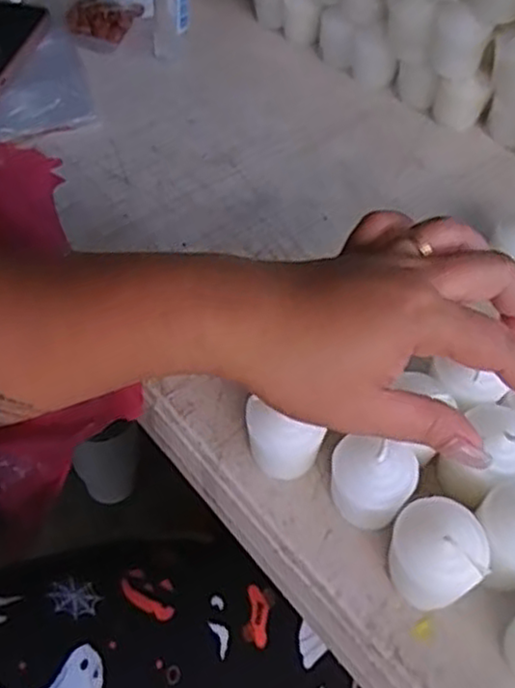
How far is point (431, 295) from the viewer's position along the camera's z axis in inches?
10.46

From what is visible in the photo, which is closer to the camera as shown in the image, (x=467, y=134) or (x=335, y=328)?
(x=335, y=328)

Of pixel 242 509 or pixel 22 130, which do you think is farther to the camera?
pixel 22 130

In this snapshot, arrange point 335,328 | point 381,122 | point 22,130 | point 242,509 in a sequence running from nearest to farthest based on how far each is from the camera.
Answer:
1. point 335,328
2. point 242,509
3. point 22,130
4. point 381,122

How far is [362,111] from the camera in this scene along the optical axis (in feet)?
1.780

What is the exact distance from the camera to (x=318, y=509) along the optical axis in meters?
0.354

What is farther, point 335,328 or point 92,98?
point 92,98

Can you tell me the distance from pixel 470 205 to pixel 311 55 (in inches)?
8.13

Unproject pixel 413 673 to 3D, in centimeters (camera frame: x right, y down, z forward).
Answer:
(6.5, 13.8, 31.6)

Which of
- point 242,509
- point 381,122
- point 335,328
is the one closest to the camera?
point 335,328

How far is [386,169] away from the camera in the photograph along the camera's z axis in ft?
1.650

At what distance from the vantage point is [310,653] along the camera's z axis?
50.4 centimetres

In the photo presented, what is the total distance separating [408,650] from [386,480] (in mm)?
73

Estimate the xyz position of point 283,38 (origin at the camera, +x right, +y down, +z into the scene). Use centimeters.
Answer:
(2.2, -27.1, 61.0)

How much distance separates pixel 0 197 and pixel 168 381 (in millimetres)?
191

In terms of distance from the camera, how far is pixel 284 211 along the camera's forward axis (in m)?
0.478

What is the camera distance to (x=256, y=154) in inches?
19.95

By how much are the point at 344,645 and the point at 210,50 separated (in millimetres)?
476

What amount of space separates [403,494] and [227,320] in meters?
0.122

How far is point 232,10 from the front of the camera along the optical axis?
623 millimetres

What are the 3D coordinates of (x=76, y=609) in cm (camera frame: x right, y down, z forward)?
(-11.1, 16.1, 43.4)

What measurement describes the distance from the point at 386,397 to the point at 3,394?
0.157 m

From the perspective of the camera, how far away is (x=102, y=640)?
1.396ft
